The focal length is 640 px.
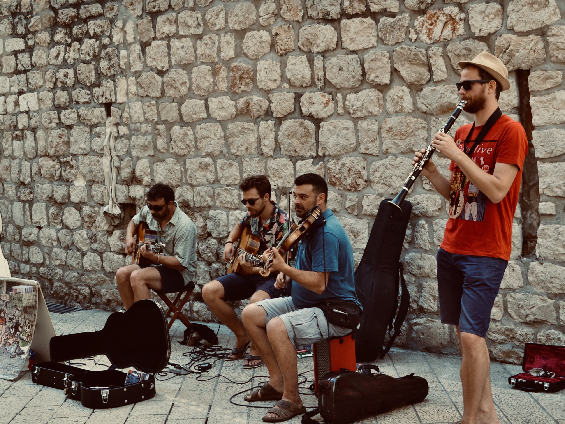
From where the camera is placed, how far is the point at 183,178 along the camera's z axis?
5636 millimetres

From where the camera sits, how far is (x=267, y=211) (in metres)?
4.53

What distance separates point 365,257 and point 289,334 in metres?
1.37

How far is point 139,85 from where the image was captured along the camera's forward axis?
5811mm

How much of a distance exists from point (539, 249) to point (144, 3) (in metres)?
3.87

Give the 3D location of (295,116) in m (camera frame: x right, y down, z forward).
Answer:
(0.10, -0.75, 5.04)

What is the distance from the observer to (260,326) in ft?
11.8

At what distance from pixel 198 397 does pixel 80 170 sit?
328 centimetres

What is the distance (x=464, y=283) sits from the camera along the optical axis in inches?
118

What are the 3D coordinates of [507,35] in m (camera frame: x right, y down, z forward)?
(1.44, -1.13, 4.20)

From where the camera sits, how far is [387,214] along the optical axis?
15.0ft

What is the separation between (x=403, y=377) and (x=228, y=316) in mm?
1339

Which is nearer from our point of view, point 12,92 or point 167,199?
point 167,199

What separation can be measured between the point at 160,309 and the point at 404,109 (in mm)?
2207

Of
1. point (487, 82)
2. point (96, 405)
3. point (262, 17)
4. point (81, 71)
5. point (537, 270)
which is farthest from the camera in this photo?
point (81, 71)

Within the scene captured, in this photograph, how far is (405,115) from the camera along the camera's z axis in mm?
4611

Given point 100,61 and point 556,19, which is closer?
point 556,19

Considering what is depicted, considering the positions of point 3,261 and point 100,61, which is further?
point 100,61

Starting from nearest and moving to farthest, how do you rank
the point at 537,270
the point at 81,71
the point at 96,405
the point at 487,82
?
the point at 487,82, the point at 96,405, the point at 537,270, the point at 81,71

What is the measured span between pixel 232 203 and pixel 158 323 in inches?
68.4

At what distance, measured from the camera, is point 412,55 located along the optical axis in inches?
178

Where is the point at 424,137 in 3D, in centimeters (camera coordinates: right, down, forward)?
(99, -52, 457)

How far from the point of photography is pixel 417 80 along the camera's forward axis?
455 cm
